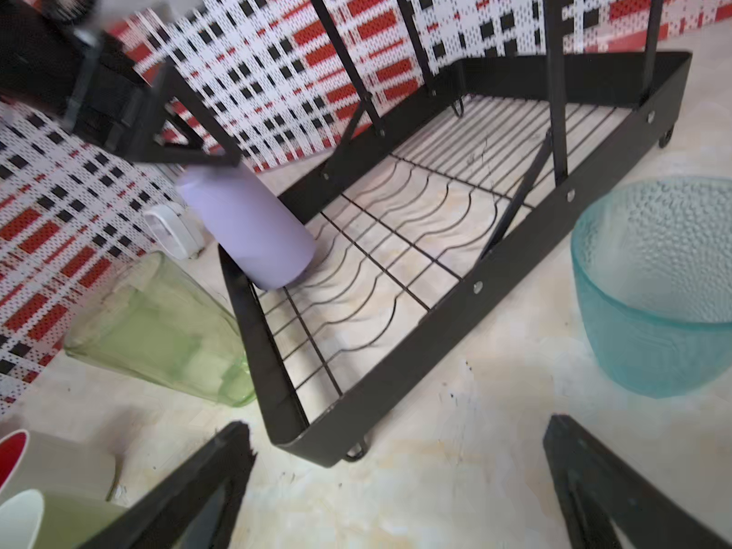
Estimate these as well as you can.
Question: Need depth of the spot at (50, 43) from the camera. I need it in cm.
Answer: 21.0 centimetres.

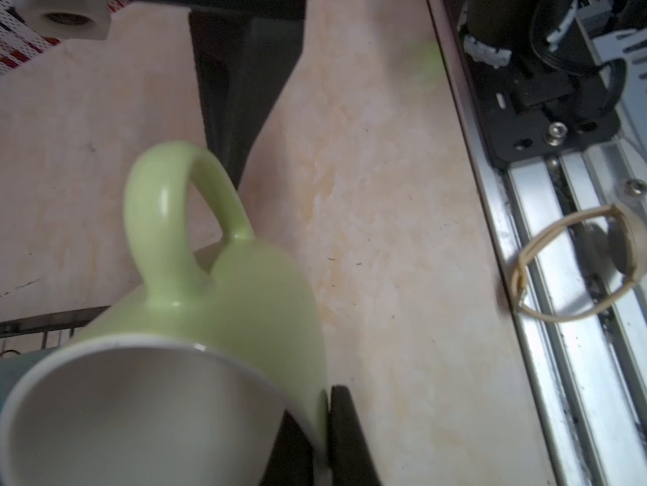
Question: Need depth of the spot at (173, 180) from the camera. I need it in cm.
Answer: 6.5 centimetres.

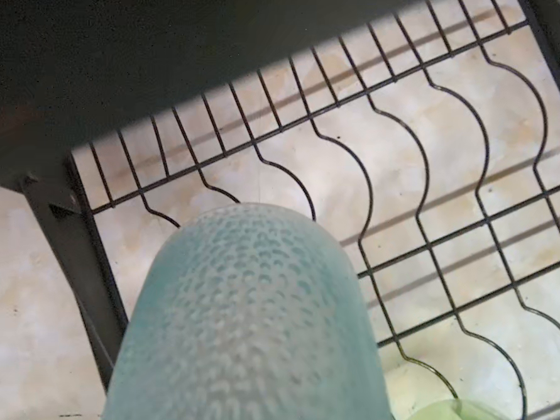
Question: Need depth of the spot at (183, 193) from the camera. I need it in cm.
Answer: 26.4 centimetres.

